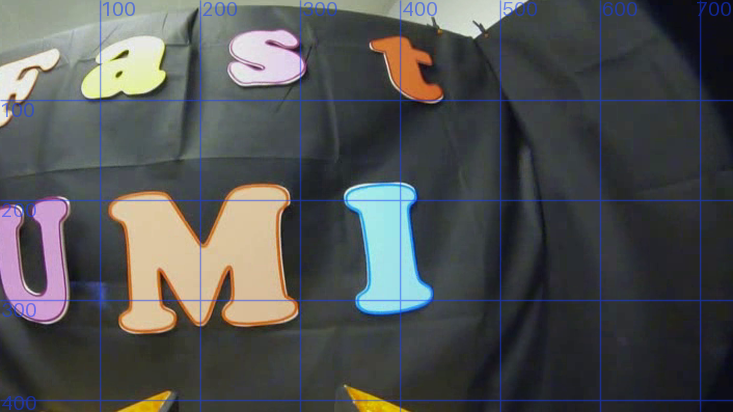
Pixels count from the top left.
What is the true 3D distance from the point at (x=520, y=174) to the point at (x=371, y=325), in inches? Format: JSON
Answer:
{"result_in": 23}
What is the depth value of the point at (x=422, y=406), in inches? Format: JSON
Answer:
{"result_in": 24}
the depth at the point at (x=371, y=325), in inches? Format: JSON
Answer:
{"result_in": 24}
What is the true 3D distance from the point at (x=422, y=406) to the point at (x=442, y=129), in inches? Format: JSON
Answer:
{"result_in": 28}
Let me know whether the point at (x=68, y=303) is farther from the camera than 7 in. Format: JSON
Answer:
{"result": true}
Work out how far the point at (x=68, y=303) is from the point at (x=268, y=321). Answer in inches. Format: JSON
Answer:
{"result_in": 17}
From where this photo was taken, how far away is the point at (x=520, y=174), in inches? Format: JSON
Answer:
{"result_in": 33}
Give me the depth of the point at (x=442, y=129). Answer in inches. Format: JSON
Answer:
{"result_in": 31}
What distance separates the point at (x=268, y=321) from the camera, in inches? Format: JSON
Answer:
{"result_in": 22}
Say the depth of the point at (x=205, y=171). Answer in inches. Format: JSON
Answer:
{"result_in": 23}
